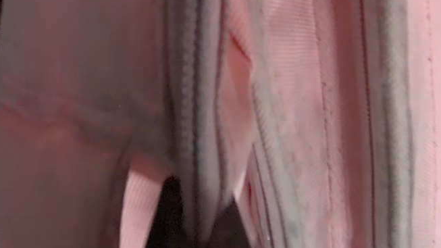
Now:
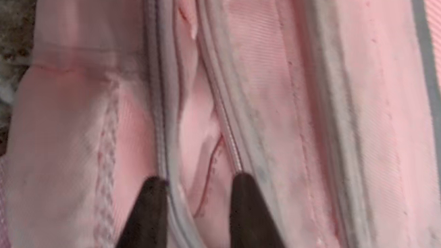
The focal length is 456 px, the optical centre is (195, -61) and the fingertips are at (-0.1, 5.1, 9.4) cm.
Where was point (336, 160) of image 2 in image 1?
[371, 196]
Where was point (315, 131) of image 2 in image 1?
[345, 160]
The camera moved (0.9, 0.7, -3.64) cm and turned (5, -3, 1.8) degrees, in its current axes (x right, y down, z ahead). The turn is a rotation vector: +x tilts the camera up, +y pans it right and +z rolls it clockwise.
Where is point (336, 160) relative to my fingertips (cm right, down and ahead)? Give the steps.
In image 1: (371, 196)
Lens distortion: small
Corrected for the turn = (371, 196) rotated by (-5, 3, -1.8) degrees = (419, 252)
Disparity in y = 252 - 160 = 92 px
Pixels from centre = 252 - (-61) = 313 px
Depth = (focal length × move down - pixels from centre × move ahead) / disparity = (456 × 0.7 - 313 × (-3.64)) / 92 = (319.2 - (-1139.32)) / 92 = 1458.52 / 92 = 15.9 cm
Right of the camera ≈ 4.9 cm
Down from the camera ≈ 7.3 cm
From the fingertips = (right, down, depth) - fingertips = (4.9, 7.3, 15.9) - (-0.1, 5.1, 9.4) = (5.0, 2.2, 6.5) cm
Between the fingers? no
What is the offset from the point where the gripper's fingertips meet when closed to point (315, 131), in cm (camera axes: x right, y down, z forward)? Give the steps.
In image 1: (345, 160)
Lens distortion: small
Corrected for the turn = (345, 160) rotated by (-5, 3, -1.8) degrees = (388, 211)
Disparity in y = 211 - 131 = 80 px
Pixels from centre = 211 - (-61) = 272 px
Depth = (focal length × move down - pixels from centre × move ahead) / disparity = (456 × 0.7 - 272 × (-3.64)) / 80 = (319.2 - (-990.08)) / 80 = 1309.28 / 80 = 16.4 cm
Right of the camera ≈ 4.3 cm
Down from the camera ≈ 6.5 cm
From the fingertips = (right, down, depth) - fingertips = (4.3, 6.5, 16.4) - (-0.1, 5.1, 9.4) = (4.4, 1.4, 7.0) cm
Between the fingers? no
